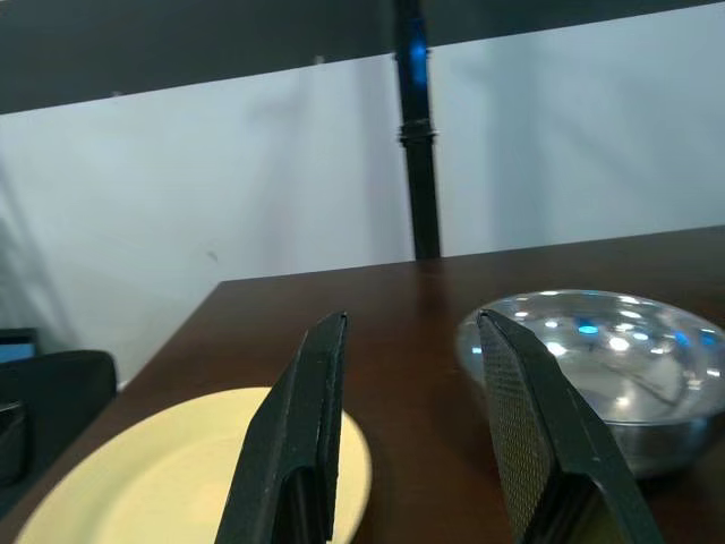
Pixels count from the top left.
Taking 500 millimetres as the threshold, is pixel (224, 285) beyond it from the camera? Format: JSON Answer: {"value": true}
Pixel (551, 82) vs pixel (351, 425): is the first one nearer the camera? Format: JSON Answer: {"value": false}
Work out how far pixel (57, 493) is from the camera's viewpoint. Report lengths in mm. Format: JSON Answer: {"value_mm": 285}
As seen in the photo, which lies farther from the camera: pixel (598, 178) or pixel (431, 495)? Format: JSON Answer: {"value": "pixel (598, 178)"}
depth from camera for pixel (526, 342)
Report lengths in mm. Format: JSON Answer: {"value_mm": 91}
Pixel (351, 425) from pixel (431, 495), distance (mm)? Format: JSON Answer: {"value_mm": 69}
